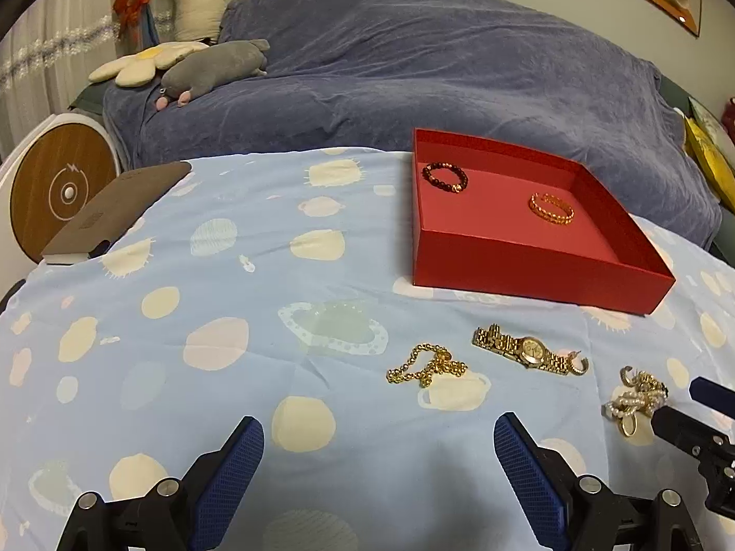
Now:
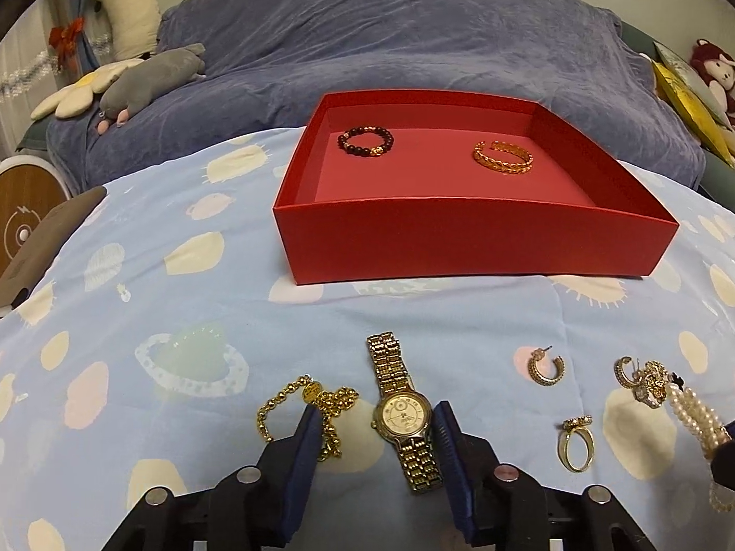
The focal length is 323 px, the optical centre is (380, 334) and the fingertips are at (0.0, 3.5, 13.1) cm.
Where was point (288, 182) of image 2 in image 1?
[419, 210]
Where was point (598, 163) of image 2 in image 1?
[621, 222]
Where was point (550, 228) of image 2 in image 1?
[587, 275]
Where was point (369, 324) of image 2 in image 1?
[474, 319]
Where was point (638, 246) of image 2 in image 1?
[643, 294]
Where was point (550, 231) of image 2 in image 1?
[587, 276]
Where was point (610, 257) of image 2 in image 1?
[623, 298]
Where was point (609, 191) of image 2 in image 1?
[628, 247]
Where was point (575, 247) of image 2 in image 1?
[599, 289]
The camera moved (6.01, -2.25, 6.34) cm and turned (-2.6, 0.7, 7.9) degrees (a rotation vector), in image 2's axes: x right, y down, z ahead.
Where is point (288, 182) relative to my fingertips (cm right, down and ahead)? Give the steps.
In image 1: (419, 210)
Lens distortion: too large to triangulate
Estimated depth ≈ 14.7 cm
Right of the camera ≈ -4.7 cm
Down from the camera ≈ -7.8 cm
From the fingertips = (right, down, depth) - fingertips = (-4.7, -7.8, 14.7) - (0.0, 3.5, 13.1) = (-4.7, -11.3, 1.6) cm
Between the fingers? no
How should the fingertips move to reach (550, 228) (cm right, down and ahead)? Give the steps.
In image 1: (587, 275)
Lens distortion: too large to triangulate
Estimated depth ≈ 14.0 cm
Right of the camera ≈ 8.6 cm
Down from the camera ≈ -5.3 cm
From the fingertips = (right, down, depth) - fingertips = (8.6, -5.3, 14.0) - (0.0, 3.5, 13.1) = (8.6, -8.8, 0.9) cm
Between the fingers? no
